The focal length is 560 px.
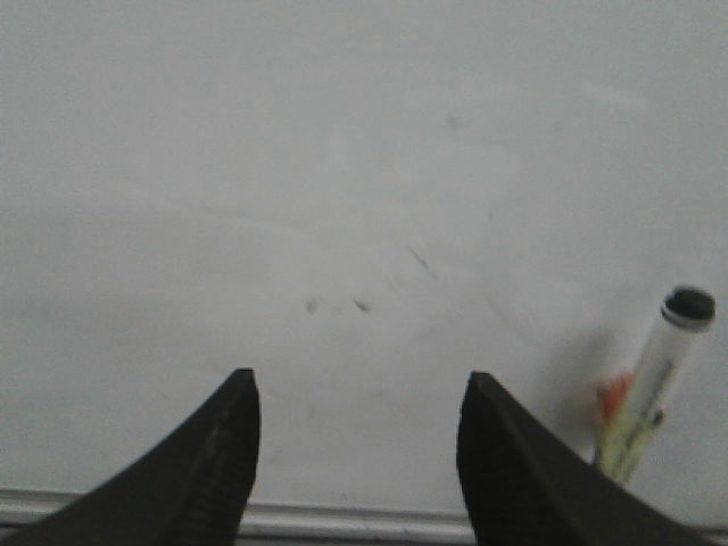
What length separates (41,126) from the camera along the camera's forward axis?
0.161 m

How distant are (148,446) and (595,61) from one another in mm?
217

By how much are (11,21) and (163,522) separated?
141 millimetres

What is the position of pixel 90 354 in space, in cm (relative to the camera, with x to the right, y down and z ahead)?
(-9.9, 3.8, 20.5)

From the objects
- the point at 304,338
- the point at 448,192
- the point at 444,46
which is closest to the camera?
the point at 444,46

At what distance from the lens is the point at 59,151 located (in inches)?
6.48

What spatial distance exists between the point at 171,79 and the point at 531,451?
13.1 cm

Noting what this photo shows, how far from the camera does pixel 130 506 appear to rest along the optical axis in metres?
0.067

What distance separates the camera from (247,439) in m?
0.097

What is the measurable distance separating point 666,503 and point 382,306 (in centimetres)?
18.6

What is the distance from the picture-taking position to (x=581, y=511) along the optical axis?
0.225ft

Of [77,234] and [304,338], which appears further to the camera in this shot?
[304,338]

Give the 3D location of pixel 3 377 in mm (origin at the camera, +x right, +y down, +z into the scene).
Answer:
(-133, 47, 208)

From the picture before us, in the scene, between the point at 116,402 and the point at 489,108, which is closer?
the point at 489,108

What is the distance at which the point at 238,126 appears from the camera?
0.537ft

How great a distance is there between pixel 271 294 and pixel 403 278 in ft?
0.152

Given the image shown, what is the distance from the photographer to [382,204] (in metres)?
0.179

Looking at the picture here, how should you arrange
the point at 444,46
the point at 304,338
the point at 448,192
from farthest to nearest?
the point at 304,338, the point at 448,192, the point at 444,46

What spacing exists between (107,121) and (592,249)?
0.157 metres

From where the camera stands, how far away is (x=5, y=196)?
0.171 m

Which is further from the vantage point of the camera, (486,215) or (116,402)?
(116,402)

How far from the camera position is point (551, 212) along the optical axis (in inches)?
7.16

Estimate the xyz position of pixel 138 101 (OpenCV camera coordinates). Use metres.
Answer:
(-0.064, -0.042, 0.158)
